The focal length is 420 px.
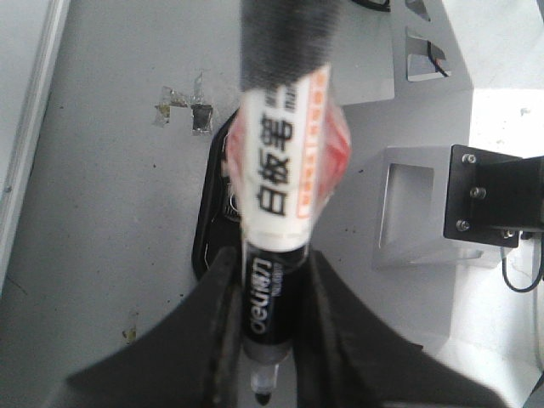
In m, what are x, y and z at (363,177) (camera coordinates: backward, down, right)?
(-0.577, -0.011, 0.125)

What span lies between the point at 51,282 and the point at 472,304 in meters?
0.849

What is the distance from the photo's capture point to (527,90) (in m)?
0.459

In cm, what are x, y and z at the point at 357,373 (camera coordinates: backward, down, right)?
(-6.0, 2.7, 1.2)

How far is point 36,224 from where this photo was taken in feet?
3.018

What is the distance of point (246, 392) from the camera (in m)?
0.106

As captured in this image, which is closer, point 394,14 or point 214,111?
point 394,14

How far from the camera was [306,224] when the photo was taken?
96mm

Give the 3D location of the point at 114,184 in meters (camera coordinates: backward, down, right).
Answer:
(-0.971, -0.001, -0.367)

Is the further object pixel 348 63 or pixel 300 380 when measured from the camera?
pixel 348 63

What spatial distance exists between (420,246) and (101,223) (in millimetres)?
784

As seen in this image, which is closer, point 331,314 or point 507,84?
point 331,314

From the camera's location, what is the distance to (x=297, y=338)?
0.341ft

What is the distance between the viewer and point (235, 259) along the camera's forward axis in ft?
0.359

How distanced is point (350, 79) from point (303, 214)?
3.745 feet

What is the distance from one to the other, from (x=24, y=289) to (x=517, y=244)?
3.088 ft

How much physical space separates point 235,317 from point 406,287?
0.418 m

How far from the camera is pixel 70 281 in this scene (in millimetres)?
930

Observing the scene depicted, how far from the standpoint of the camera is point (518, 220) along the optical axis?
0.282 metres

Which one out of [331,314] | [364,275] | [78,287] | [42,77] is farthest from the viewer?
[78,287]

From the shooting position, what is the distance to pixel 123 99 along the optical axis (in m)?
0.993

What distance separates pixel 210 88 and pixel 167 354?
1035mm

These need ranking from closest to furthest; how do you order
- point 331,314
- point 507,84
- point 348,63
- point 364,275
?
1. point 331,314
2. point 507,84
3. point 364,275
4. point 348,63
